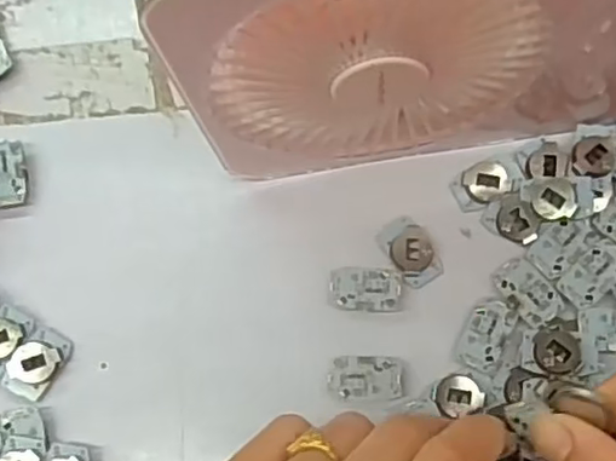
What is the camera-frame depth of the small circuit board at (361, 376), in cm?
30.5
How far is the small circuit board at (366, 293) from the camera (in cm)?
31.1
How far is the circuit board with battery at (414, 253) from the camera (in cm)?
31.6
